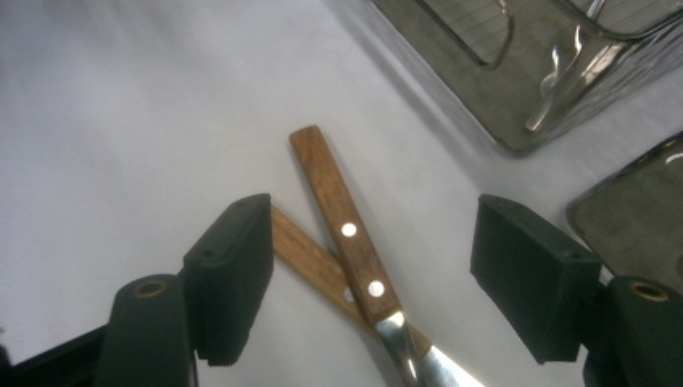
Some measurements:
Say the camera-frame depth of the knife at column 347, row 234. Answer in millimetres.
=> 145
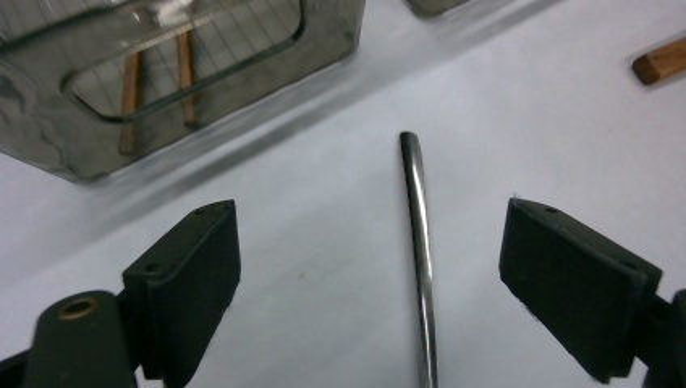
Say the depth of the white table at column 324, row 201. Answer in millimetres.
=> 160
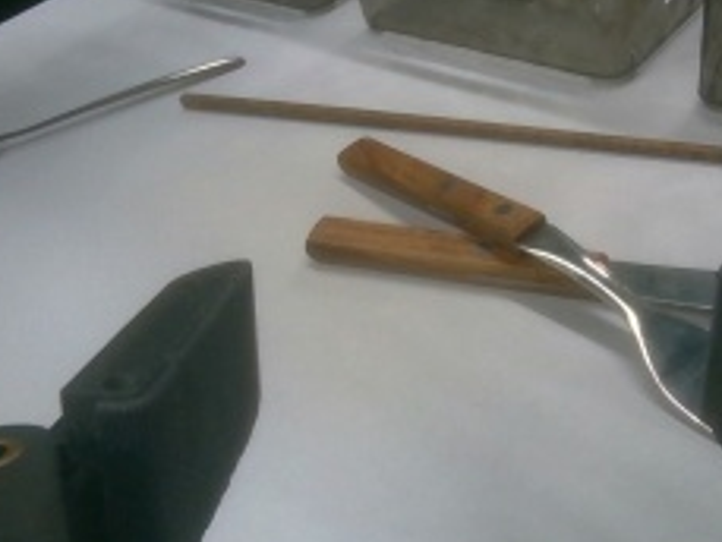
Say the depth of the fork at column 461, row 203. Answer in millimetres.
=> 211
